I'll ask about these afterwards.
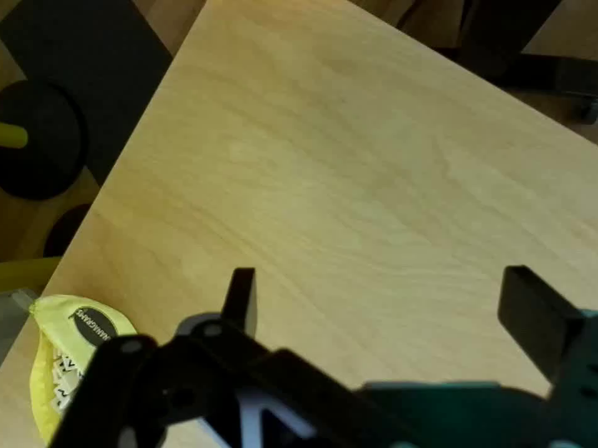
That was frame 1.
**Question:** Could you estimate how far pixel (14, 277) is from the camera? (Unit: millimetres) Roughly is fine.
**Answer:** 1038 mm.

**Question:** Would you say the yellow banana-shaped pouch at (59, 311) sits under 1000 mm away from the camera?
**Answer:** Yes.

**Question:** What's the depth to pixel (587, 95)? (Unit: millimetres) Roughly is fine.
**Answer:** 1024 mm.

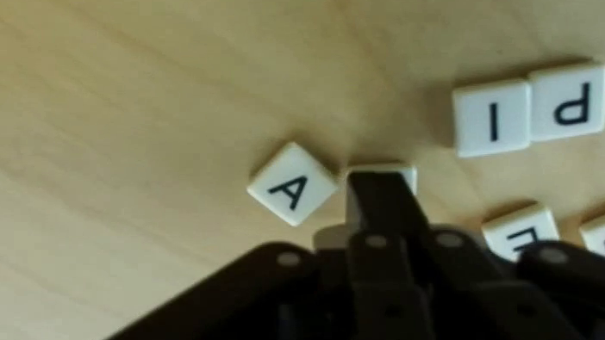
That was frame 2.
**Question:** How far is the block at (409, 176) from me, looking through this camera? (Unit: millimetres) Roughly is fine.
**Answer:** 174 mm.

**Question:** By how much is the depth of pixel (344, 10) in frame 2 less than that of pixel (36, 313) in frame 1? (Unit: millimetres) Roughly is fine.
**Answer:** 317 mm.

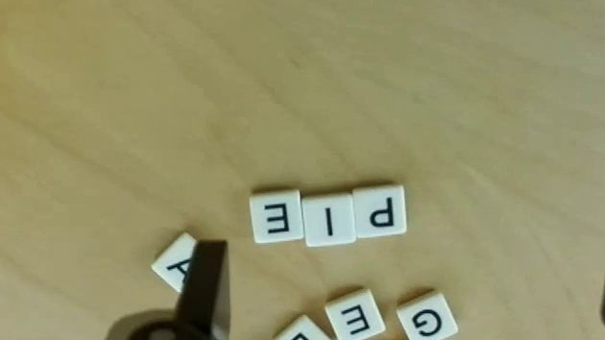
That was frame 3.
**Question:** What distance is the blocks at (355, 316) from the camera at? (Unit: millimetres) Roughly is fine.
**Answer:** 269 mm.

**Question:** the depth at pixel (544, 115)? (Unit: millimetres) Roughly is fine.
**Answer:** 252 mm.

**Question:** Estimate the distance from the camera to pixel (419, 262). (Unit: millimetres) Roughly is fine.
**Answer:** 267 mm.

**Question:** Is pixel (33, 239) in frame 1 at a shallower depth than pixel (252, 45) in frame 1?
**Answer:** No.

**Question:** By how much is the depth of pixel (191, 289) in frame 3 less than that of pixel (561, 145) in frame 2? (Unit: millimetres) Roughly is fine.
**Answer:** 40 mm.

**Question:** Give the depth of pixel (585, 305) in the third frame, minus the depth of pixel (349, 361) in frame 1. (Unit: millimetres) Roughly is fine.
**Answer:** -171 mm.

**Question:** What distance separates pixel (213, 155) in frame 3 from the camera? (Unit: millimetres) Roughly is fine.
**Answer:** 254 mm.

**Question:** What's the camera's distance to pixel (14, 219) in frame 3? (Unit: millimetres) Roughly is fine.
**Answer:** 261 mm.

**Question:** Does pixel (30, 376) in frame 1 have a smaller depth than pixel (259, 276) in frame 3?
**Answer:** No.

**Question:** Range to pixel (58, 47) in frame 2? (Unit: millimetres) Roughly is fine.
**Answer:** 154 mm.

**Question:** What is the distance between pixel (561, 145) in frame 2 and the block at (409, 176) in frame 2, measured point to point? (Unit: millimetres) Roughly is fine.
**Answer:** 41 mm.

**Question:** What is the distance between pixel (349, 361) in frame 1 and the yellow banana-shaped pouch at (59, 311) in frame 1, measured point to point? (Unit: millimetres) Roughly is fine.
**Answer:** 297 mm.

